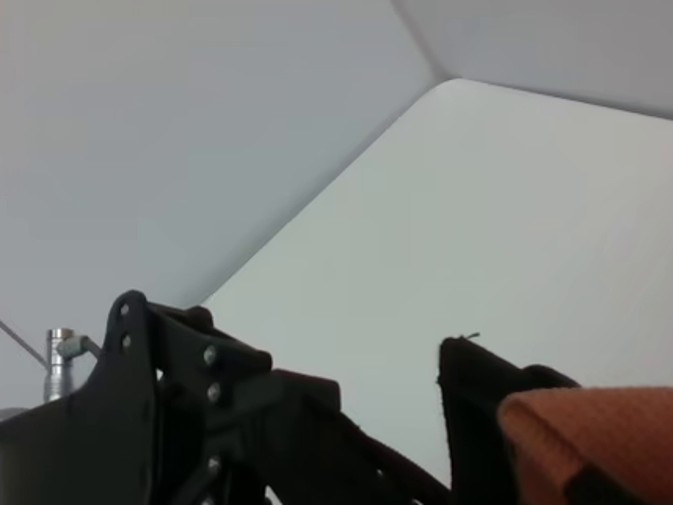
- i need the depth for the point at (68, 71)
Roughly is fine.
- 67 cm
- How much distance separates the camera from the point at (414, 273)? Roughly is fine.
- 64 cm
- camera to the point at (499, 334) distance pls
Roughly is fine.
- 55 cm
- Is the point at (416, 276) further away from the camera than the point at (466, 60)?
- no
- What's the z-distance of the point at (600, 251) from the camera? Roughly is fine.
- 56 cm
- Check: the point at (201, 47) nearer than 40 cm to camera?
- no
- If I drew a straight line from the point at (201, 47) to the point at (68, 71), how long would it be? Roughly is fine.
- 10 cm
